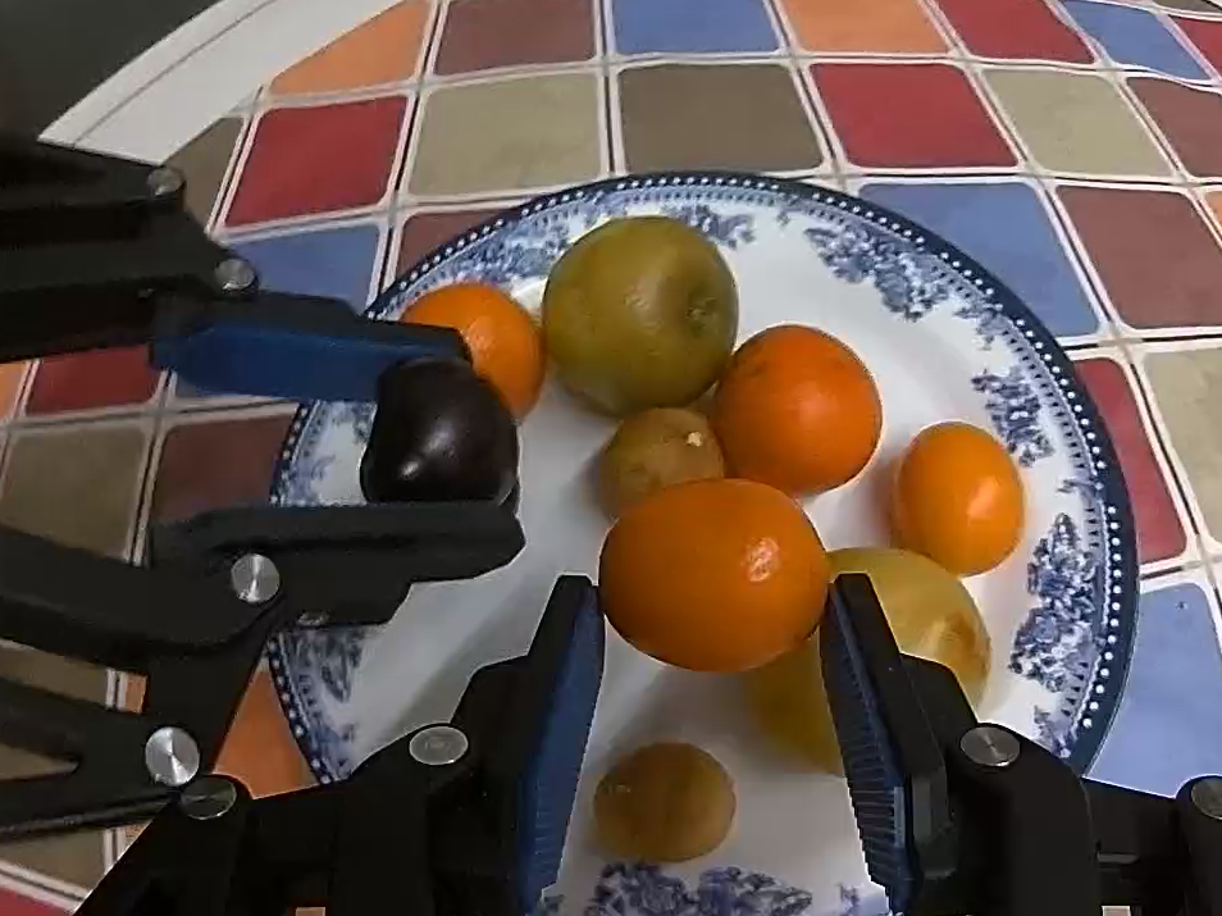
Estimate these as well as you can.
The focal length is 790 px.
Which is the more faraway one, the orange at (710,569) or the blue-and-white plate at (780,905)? blue-and-white plate
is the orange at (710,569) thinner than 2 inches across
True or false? true
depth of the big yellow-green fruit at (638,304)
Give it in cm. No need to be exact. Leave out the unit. 18
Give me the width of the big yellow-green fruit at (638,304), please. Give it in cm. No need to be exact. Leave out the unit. 5
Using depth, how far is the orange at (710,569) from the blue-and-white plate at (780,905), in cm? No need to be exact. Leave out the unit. 9
